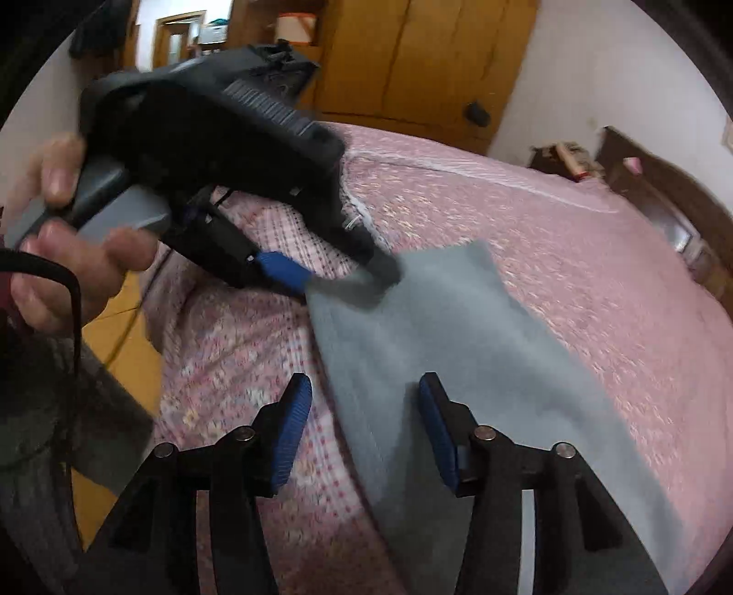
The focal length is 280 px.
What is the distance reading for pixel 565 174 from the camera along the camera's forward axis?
4.030ft

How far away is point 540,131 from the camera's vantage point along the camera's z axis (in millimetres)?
1575

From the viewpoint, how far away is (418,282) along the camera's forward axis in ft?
0.539

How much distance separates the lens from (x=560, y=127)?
1404mm

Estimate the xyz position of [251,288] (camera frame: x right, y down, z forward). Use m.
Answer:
(-0.066, -0.013, 0.160)

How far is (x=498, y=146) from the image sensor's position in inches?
75.15

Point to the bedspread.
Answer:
(573, 256)

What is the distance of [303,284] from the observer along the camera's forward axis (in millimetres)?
158

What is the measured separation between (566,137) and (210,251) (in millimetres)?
2393

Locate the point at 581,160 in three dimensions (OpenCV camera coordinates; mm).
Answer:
(1344, -919, 1155)

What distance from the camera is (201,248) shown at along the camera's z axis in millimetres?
140

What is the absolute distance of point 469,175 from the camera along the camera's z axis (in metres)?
0.360
